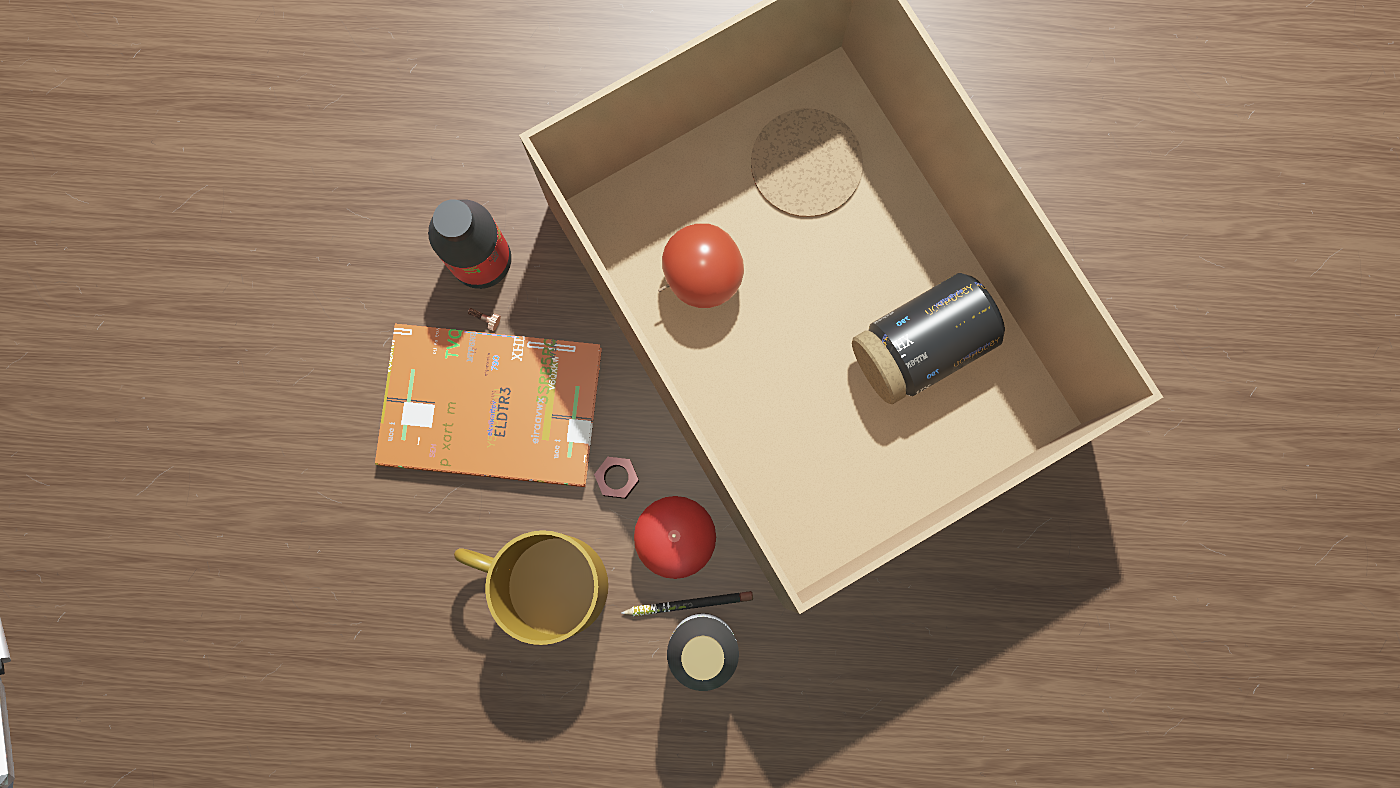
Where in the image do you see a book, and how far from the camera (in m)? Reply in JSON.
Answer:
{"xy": [489, 405], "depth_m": 1.019}

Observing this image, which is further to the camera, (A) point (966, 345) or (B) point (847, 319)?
(B) point (847, 319)

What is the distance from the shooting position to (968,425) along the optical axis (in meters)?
1.028

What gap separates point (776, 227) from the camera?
1.054 m

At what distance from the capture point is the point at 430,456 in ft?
3.322

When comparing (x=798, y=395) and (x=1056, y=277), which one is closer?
(x=1056, y=277)

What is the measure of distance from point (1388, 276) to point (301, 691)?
3.228ft

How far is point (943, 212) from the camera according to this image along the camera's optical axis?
41.58 inches

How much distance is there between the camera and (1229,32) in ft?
3.552

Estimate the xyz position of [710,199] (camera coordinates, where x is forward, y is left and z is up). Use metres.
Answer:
(1.058, -0.009, 0.169)

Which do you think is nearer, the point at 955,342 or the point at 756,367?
the point at 955,342

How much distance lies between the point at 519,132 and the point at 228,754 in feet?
1.888

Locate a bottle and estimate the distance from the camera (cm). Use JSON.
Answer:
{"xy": [702, 652], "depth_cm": 85.4}

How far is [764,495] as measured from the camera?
1020 millimetres

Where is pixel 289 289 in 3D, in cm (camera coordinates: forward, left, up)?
(105.1, 35.4, 9.0)

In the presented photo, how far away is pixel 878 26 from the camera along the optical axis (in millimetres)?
972

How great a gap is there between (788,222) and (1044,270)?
0.763ft

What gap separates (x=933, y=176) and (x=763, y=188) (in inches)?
5.72

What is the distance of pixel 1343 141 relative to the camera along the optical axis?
3.502ft
